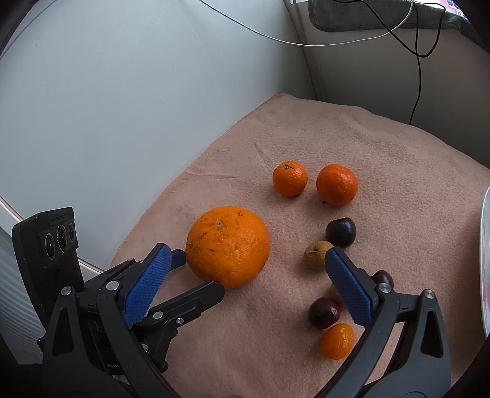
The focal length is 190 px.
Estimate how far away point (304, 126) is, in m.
0.25
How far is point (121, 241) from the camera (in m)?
0.25
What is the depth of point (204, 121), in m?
0.28
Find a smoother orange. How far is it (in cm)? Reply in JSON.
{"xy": [227, 246], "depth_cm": 12.9}
